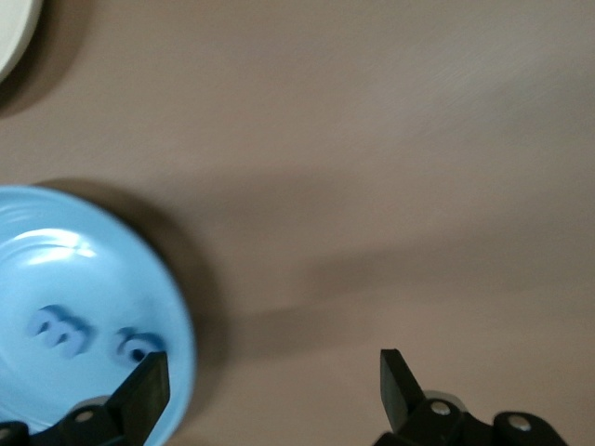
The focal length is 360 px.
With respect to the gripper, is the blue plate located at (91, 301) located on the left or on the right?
From what I can see, left.
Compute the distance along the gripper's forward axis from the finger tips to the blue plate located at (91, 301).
Something like 0.070 m.
